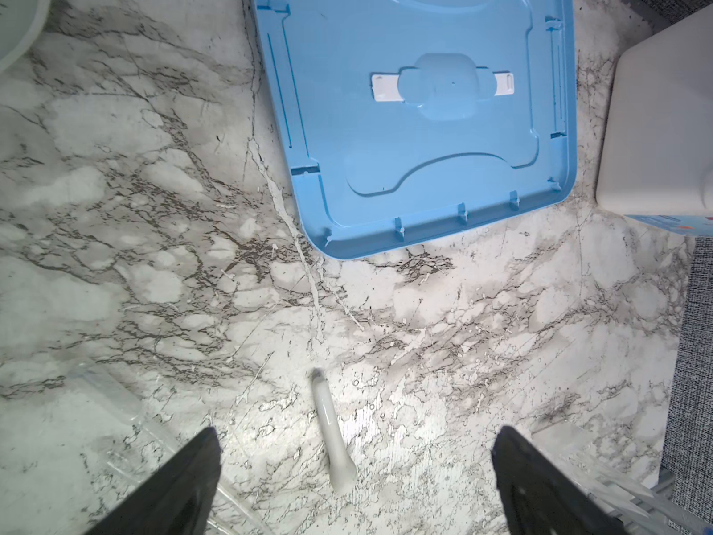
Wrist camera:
Subtracting the depth of point (122, 63) from that of point (548, 214) gives 0.179 metres.
Depth comparison of the flat blue plastic lid @ (424, 185) and point (207, 458): the farther is the flat blue plastic lid @ (424, 185).
From the look of it, point (422, 452) is 0.311 metres from the camera.
From the look of it, point (260, 281) is 0.228 metres from the camera.
From the lens, point (13, 240) is about 0.169 metres away.
The distance from the camera to point (19, 164) is 0.168 metres.
